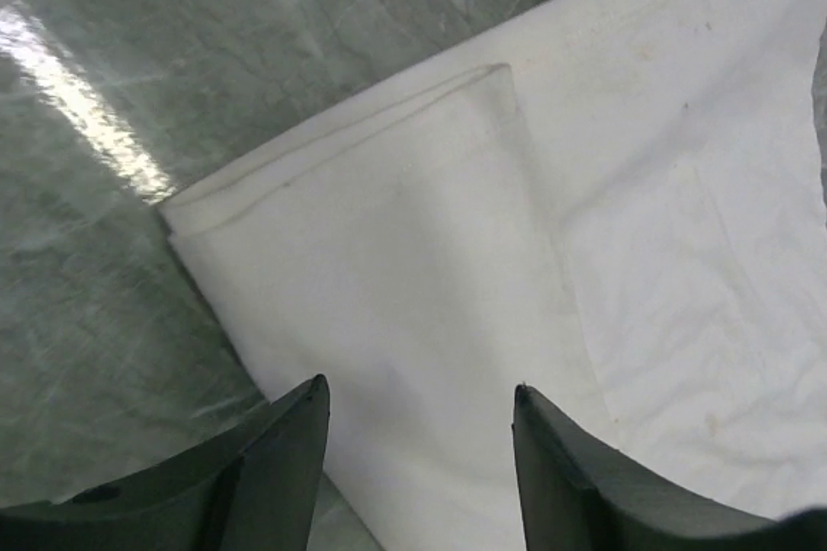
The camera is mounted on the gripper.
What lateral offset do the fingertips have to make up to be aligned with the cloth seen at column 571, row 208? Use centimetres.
right by 6.0
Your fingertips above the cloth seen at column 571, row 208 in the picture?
no
